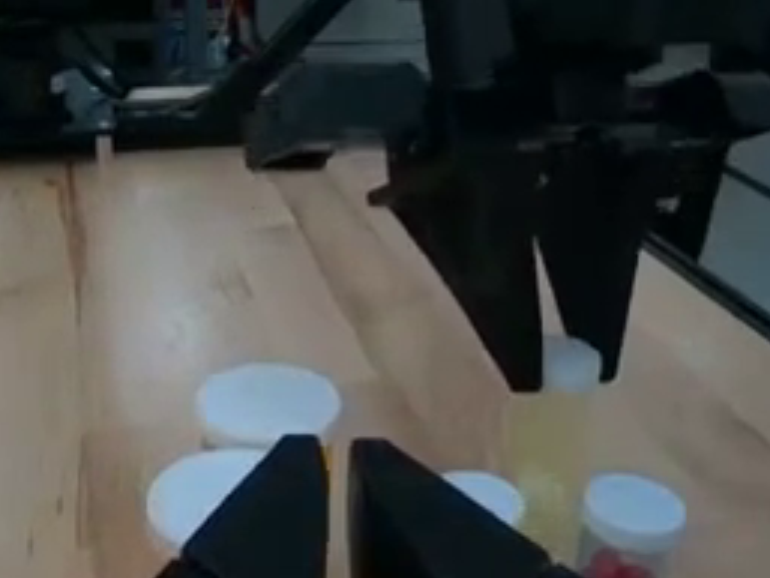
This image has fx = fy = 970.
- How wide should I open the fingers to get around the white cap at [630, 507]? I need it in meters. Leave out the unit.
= 0.028
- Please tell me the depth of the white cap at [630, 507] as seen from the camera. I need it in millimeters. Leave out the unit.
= 266
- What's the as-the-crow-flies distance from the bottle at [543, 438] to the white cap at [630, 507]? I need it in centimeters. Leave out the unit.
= 5.3
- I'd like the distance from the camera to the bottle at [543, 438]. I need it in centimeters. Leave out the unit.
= 31.6
